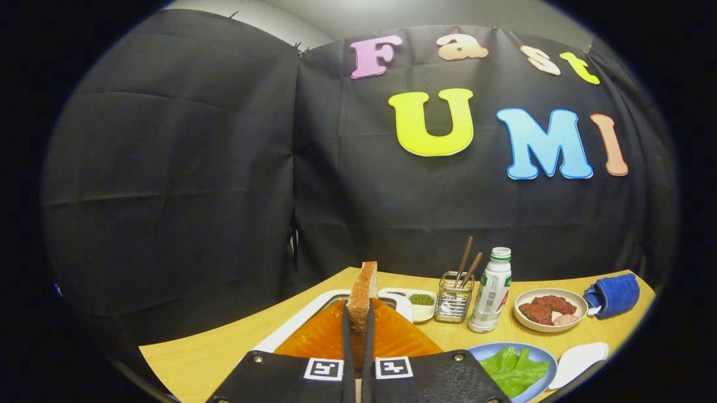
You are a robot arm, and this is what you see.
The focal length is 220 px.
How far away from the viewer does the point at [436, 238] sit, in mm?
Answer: About 663 millimetres.
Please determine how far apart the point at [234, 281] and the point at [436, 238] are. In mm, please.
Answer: About 711 millimetres.
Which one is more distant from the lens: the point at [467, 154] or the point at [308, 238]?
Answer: Looks like the point at [308, 238].
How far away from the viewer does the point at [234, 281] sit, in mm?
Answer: It's 606 millimetres away.
